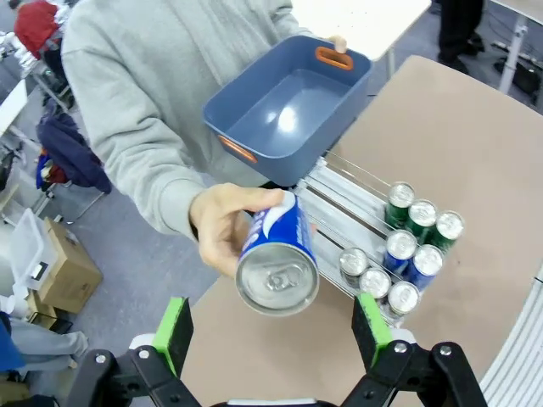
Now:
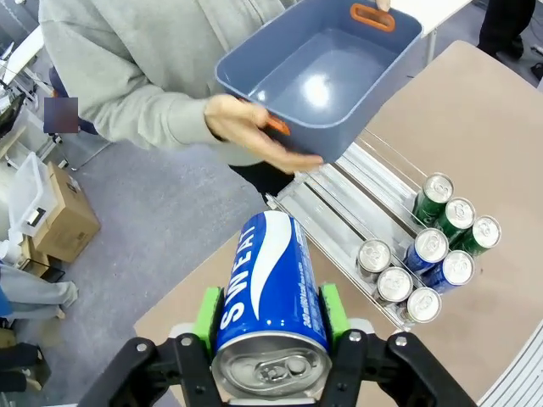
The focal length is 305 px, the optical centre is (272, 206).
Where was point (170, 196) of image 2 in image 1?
[166, 240]
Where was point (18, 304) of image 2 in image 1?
[30, 356]
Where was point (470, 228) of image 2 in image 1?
[435, 225]
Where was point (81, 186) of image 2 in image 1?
[79, 239]
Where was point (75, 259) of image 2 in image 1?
[82, 310]
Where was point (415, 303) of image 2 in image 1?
[396, 297]
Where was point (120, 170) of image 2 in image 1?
[115, 220]
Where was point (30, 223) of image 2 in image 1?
[34, 277]
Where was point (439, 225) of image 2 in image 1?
[408, 227]
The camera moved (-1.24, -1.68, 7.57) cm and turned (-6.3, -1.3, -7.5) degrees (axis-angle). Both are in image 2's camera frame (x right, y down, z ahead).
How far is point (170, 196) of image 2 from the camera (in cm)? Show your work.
In image 1: (166, 240)
Lens distortion: small
Without the rotation = (166, 240) rotated by (6.3, 1.3, 7.5) degrees = (173, 193)
Disparity in x = 173 − 170 = 3 px, too small to triangulate
Estimated depth ≈ 182.7 cm
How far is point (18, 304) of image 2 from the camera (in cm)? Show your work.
In image 1: (30, 356)
Lens distortion: too large to triangulate
Estimated depth ≈ 127.7 cm
